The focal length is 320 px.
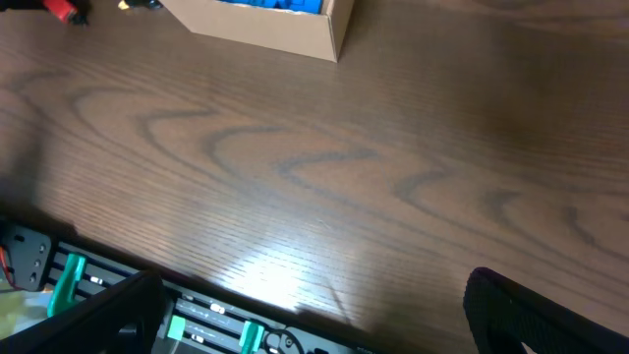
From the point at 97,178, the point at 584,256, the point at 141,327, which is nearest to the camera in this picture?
the point at 141,327

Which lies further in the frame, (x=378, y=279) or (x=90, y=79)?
(x=90, y=79)

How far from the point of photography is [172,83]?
40.0 cm

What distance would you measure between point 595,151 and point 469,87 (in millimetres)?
143

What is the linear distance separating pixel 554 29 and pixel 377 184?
0.25 metres

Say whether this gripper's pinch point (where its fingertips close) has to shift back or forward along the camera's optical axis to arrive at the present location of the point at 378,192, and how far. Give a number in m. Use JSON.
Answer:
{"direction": "forward", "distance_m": 0.262}

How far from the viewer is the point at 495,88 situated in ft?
1.14

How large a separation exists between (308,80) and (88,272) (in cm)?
35.1

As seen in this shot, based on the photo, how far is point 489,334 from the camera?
0.08 m

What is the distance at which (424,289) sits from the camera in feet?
1.13

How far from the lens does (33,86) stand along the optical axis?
42.9cm

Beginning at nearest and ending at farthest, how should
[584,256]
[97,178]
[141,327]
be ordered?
1. [141,327]
2. [584,256]
3. [97,178]

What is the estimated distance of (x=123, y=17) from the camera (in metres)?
0.42

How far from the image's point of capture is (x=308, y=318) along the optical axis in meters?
0.36

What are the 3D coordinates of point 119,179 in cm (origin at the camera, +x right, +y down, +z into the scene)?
(-24.5, 0.5, 40.3)

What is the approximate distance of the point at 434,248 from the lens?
0.34 meters

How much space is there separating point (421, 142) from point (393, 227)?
0.10 meters

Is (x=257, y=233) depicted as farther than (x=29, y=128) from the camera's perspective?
No

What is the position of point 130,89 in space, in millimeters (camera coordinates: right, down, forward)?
(-234, -110, 408)

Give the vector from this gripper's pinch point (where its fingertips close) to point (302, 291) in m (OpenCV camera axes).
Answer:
(-0.011, 0.097, 0.268)

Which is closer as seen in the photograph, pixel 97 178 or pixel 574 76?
pixel 574 76

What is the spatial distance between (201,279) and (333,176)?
200 mm

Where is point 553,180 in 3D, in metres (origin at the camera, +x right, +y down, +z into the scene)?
(0.255, 0.005, 0.333)

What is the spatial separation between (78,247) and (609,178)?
600mm

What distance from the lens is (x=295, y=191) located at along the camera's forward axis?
14.59 inches

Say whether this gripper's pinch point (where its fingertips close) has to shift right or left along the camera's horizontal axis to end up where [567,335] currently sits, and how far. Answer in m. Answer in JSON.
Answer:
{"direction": "right", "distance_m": 0.048}

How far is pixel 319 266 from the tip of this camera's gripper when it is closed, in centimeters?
27.6
